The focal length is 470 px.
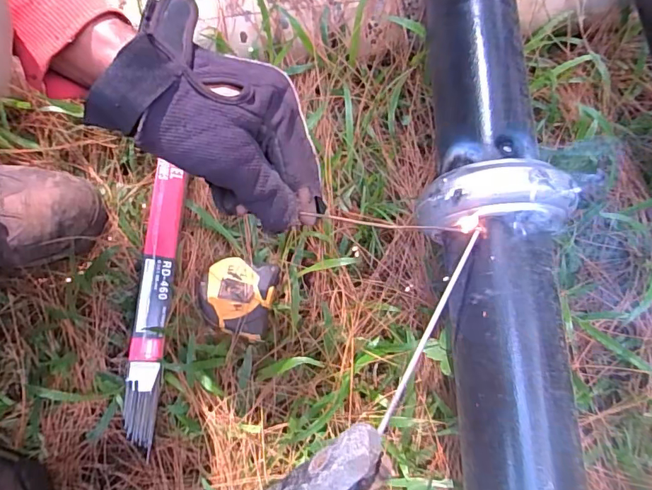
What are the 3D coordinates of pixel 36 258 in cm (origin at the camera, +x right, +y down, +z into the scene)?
(-30.4, 1.4, 49.0)

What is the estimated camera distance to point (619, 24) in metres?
0.602

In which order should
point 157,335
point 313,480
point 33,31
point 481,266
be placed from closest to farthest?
point 313,480
point 33,31
point 481,266
point 157,335

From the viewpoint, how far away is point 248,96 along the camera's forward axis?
275mm

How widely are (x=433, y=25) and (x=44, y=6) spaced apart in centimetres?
34.0

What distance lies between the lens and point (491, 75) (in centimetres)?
40.4

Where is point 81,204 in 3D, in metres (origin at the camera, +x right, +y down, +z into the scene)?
(-0.253, -0.041, 0.484)

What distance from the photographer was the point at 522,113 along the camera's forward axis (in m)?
0.398

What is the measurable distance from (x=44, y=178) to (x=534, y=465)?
0.520 metres

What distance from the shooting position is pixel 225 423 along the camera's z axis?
0.449 meters

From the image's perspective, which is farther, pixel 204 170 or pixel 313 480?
pixel 204 170

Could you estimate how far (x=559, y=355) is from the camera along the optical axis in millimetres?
343

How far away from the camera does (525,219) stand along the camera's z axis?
362mm

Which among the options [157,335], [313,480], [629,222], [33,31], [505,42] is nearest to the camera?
[313,480]

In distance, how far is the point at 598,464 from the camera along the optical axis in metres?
0.473

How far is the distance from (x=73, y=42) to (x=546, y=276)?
353mm

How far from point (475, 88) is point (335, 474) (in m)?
0.335

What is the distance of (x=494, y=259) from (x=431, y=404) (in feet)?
0.625

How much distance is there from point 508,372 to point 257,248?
0.981 ft

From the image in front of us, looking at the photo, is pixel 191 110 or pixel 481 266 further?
pixel 481 266

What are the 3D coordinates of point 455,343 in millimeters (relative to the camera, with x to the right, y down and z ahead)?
(104, 79, 376)

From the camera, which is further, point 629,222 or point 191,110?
point 629,222

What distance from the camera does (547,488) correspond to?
0.313m
